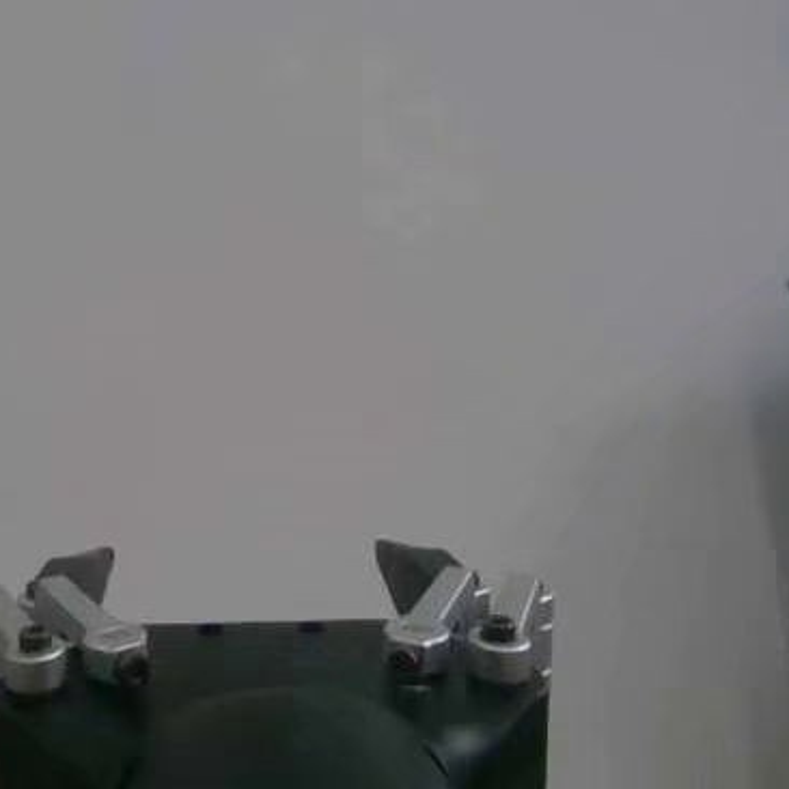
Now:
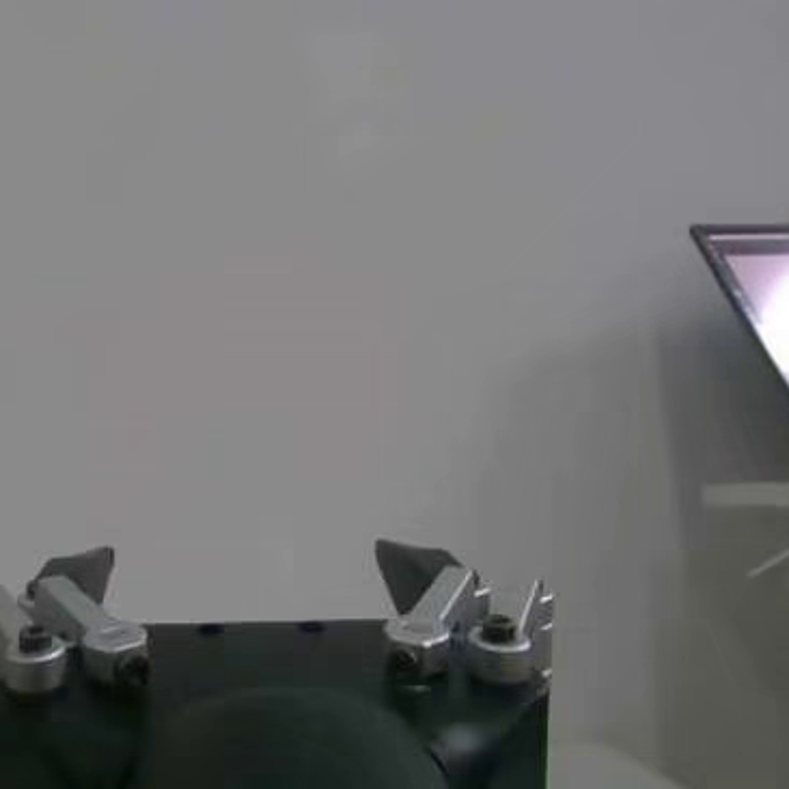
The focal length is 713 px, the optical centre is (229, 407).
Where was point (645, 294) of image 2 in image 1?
[738, 358]
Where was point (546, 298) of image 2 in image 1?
[624, 364]
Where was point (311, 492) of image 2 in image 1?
[363, 574]
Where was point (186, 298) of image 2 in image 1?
[232, 365]
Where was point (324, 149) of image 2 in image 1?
[379, 207]
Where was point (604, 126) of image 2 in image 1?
[688, 174]
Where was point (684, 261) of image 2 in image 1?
[784, 324]
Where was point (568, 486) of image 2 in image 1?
[650, 572]
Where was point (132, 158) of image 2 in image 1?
[177, 220]
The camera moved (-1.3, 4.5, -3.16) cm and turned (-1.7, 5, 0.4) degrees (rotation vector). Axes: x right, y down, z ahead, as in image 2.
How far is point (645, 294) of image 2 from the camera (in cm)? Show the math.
In image 1: (738, 358)
Lens distortion: small
Without the rotation = (738, 358) rotated by (1.7, -5, -0.4) degrees = (650, 337)
Shift in y = 337 - 294 = 43 px
Pixels from centre = 337 - 407 = -70 px
Depth = (focal length · move down - pixels from centre · move ahead) / shift = (713 · 4.5 - (-70) · (-3.16)) / 43 = (3208.5 - 221.2) / 43 = 2987.3 / 43 = 69.5 cm
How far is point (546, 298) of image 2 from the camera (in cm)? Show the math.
In image 1: (624, 364)
Lens distortion: small
Without the rotation = (624, 364) rotated by (1.7, -5, -0.4) degrees = (547, 343)
Shift in y = 343 - 298 = 45 px
Pixels from centre = 343 - 407 = -64 px
Depth = (focal length · move down - pixels from centre · move ahead) / shift = (713 · 4.5 - (-64) · (-3.16)) / 45 = (3208.5 - 202.24) / 45 = 3006.26 / 45 = 66.8 cm
